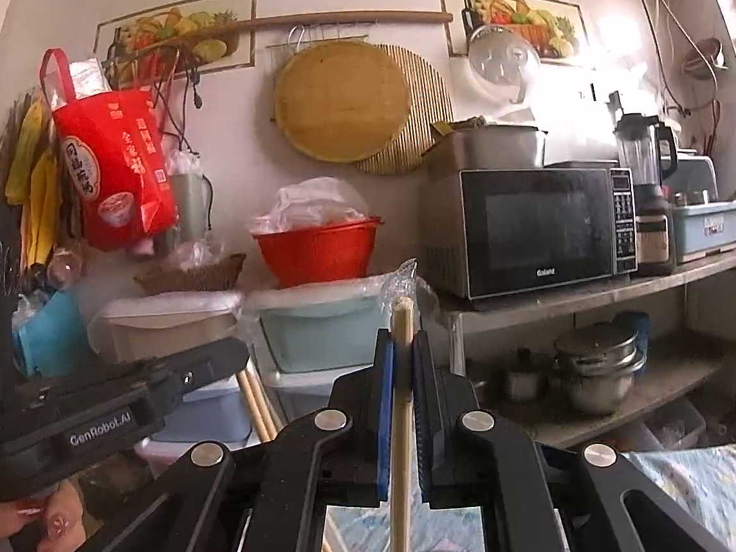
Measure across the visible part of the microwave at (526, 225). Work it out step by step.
Real size ~ 25.6 cm
Edge pixels: (525, 169), (529, 290)
Size in the image = sqrt((529 - 525)**2 + (290 - 169)**2) = 121 px
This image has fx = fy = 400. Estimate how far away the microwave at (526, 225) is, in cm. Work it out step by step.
Distance = focal length * real size / size in the image = 400 * 25.6 / 121 = 84.6 cm
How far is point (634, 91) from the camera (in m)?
1.275
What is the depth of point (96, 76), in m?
0.699
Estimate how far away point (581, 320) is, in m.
1.227
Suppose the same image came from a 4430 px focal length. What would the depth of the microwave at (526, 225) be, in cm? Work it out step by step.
Distance = focal length * real size / size in the image = 4430 * 25.6 / 121 = 937.3 cm
